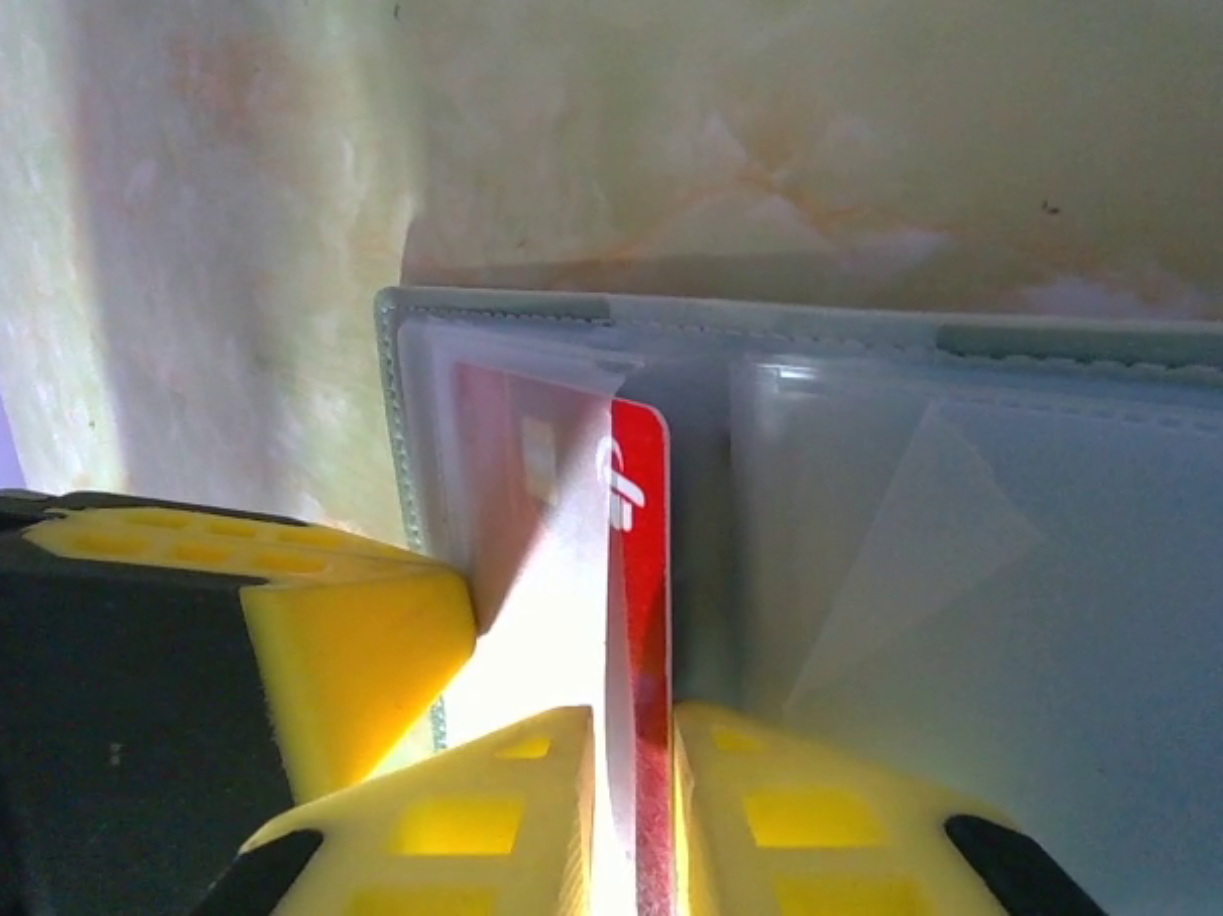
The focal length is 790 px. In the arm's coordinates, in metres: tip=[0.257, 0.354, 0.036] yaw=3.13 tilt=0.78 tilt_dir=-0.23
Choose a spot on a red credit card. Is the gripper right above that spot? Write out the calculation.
Red credit card: pixel (644, 523)
Going straight down, the gripper lands at: (658, 722)
Offset right in the image ≈ -0.001 m
Offset up in the image ≈ 0.026 m
Image right, in the arm's axes = (cos(yaw), sin(yaw)) = (cos(3.13), sin(3.13)) = (-1.000, 0.012)
Image up, in the arm's axes = (-sin(yaw), cos(yaw)) = (-0.012, -1.000)
Move = offset right × image right + offset up × image up = -0.001 × (-1.000, 0.012) + 0.026 × (-0.012, -1.000) = (0.001, -0.026) m
Goal = tip + move = (0.257, 0.354) + (0.001, -0.026) = (0.258, 0.328) m
Length of the move = √(0.001² + (-0.026)²) = 0.026 m
Lined up (within 0.02 m)? 0.026 ≥ 0.02, so no
